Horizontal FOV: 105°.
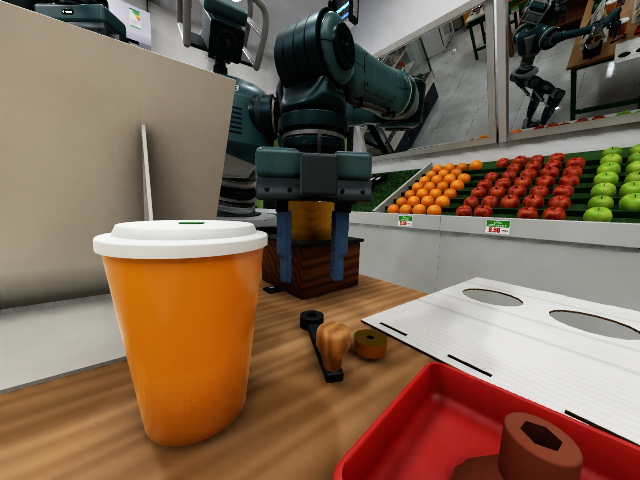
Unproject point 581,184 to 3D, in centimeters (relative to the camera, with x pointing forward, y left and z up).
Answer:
(123.4, -130.4, 27.7)

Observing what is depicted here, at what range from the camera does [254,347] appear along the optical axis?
0.747 ft

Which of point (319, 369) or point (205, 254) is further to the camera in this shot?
point (319, 369)

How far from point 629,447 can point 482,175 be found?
6.127 ft

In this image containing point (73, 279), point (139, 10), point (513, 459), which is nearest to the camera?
point (513, 459)

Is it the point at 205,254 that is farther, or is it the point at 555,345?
the point at 555,345

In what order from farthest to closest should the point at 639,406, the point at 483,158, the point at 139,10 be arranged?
the point at 139,10, the point at 483,158, the point at 639,406

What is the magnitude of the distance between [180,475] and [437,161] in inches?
96.38

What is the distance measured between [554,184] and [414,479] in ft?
5.729

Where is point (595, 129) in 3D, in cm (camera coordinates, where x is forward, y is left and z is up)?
(145.7, -162.2, 65.1)

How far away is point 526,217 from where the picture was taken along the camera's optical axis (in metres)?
1.103

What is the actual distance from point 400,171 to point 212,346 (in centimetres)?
253.9

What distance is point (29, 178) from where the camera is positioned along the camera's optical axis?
0.757ft

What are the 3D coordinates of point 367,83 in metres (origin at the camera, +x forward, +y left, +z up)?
(0.278, -0.053, 0.176)

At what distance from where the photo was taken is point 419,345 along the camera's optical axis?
23.4 cm

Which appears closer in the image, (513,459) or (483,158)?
(513,459)

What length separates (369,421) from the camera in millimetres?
152

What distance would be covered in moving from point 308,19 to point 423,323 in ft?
1.030

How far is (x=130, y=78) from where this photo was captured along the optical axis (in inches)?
8.89

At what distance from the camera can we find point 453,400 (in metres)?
0.161

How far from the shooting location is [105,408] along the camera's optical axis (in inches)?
6.14

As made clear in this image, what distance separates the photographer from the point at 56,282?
0.978 ft

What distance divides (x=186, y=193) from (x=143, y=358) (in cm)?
24.3
